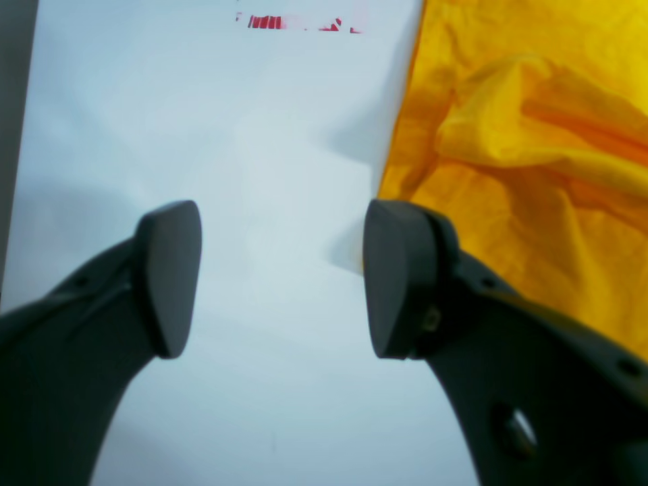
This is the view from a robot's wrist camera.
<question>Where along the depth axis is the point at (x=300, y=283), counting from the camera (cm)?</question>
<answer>21.5 cm</answer>
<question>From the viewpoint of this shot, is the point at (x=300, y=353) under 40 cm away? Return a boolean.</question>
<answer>True</answer>
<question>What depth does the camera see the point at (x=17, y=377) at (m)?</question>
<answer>0.052 m</answer>
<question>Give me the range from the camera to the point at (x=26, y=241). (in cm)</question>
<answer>22.2 cm</answer>
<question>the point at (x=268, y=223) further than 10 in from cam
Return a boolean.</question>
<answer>False</answer>
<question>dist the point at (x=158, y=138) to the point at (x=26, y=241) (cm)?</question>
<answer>11.1 cm</answer>
